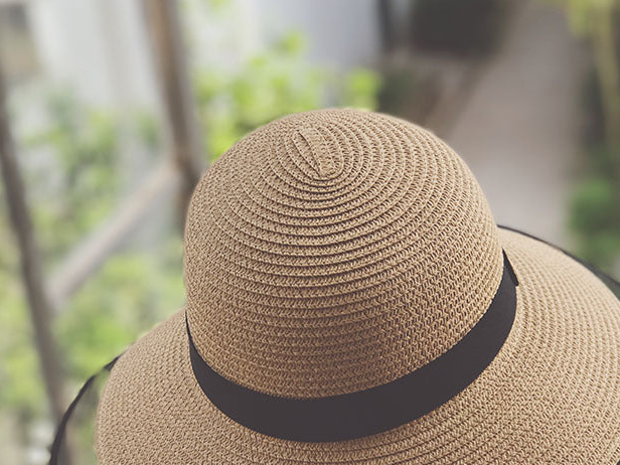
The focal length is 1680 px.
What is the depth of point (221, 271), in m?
0.94
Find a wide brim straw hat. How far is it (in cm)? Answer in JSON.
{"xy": [364, 374], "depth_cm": 93.0}
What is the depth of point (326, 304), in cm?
91.8
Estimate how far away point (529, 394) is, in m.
0.95
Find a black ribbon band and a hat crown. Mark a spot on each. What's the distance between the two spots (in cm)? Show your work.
Black ribbon band: at (373, 399), depth ≈ 93.5 cm
Hat crown: at (335, 254), depth ≈ 91.7 cm
Offset across the image ≈ 8.2 cm
Depth offset = 93.5 - 91.7 = 1.8 cm
Distance = √(offset across the image² + depth offset²) = √(8.2² + 1.8²) = 8.4 cm
